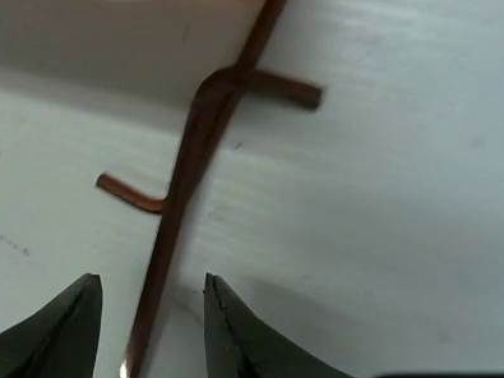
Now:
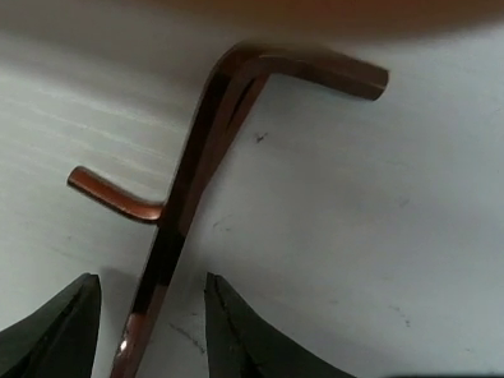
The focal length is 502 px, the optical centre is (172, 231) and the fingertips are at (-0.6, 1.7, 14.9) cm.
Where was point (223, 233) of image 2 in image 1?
[215, 221]
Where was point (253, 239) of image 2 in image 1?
[236, 225]
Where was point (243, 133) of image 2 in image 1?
[223, 142]
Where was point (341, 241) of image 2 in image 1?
[305, 225]
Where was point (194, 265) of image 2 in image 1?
[192, 248]
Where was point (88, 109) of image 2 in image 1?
[112, 130]
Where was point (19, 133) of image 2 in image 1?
[62, 150]
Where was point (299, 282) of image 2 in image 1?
[275, 260]
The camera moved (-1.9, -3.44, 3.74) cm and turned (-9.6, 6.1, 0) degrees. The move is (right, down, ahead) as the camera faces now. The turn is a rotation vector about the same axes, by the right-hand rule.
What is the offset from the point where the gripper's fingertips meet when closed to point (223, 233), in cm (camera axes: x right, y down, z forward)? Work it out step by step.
In image 1: (215, 221)
Lens distortion: small
Corrected for the turn = (215, 221) rotated by (9.6, -6.1, 0) degrees = (162, 136)
Parallax in y = 136 - 233 = -97 px
Pixels from centre = 136 - 231 = -95 px
Depth = (focal length * move down - pixels from centre * move ahead) / parallax = (502 * (-3.44) - (-95) * 3.74) / (-97) = (-1726.88 - (-355.3)) / (-97) = -1371.58 / (-97) = 14.1 cm
Right of the camera = (x - centre x) * depth / focal length = (223 - 172) * 14.1 / 502 = 1.4 cm
Down from the camera = (y - centre y) * depth / focal length = (233 - 231) * 14.1 / 502 = 0.1 cm
Offset = (right, down, depth) - fingertips = (1.4, 0.1, 14.1) - (-0.6, 1.7, 14.9) = (2.0, -1.6, -0.8) cm
Would closing now pinch that exact spot? maybe
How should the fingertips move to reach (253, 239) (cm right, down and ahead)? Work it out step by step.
In image 1: (236, 225)
Lens distortion: small
Corrected for the turn = (236, 225) rotated by (9.6, -6.1, 0) degrees = (183, 140)
Parallax in y = 140 - 239 = -99 px
Pixels from centre = 140 - 231 = -91 px
Depth = (focal length * move down - pixels from centre * move ahead) / parallax = (502 * (-3.44) - (-91) * 3.74) / (-99) = (-1726.88 - (-340.34)) / (-99) = -1386.54 / (-99) = 14.0 cm
Right of the camera = (x - centre x) * depth / focal length = (253 - 172) * 14.0 / 502 = 2.3 cm
Down from the camera = (y - centre y) * depth / focal length = (239 - 231) * 14.0 / 502 = 0.2 cm
Offset = (right, down, depth) - fingertips = (2.3, 0.2, 14.0) - (-0.6, 1.7, 14.9) = (2.9, -1.5, -0.9) cm
Would closing now pinch that exact spot? maybe
